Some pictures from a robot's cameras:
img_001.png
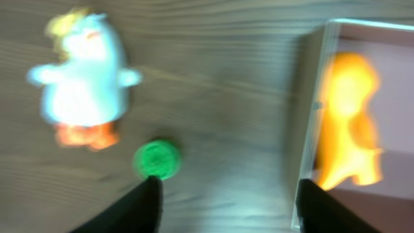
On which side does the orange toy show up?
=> Right
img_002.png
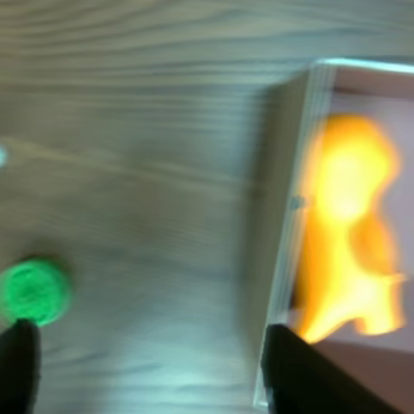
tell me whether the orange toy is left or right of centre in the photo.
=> Right
